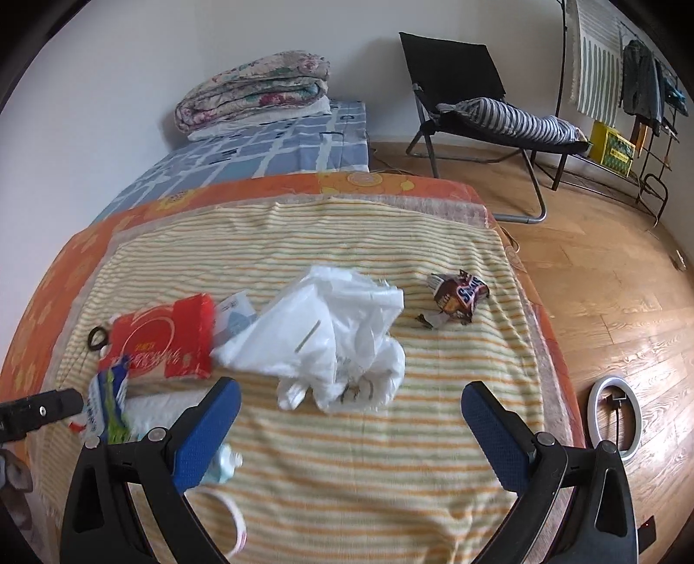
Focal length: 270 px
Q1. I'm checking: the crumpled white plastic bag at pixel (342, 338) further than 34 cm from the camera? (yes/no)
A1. No.

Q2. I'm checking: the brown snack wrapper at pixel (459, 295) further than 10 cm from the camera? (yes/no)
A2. Yes.

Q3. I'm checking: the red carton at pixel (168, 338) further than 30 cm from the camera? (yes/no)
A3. No.

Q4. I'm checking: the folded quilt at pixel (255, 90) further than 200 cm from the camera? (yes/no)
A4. No.

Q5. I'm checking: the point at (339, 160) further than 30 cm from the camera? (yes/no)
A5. Yes.

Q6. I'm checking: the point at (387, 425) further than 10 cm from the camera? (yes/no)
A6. Yes.

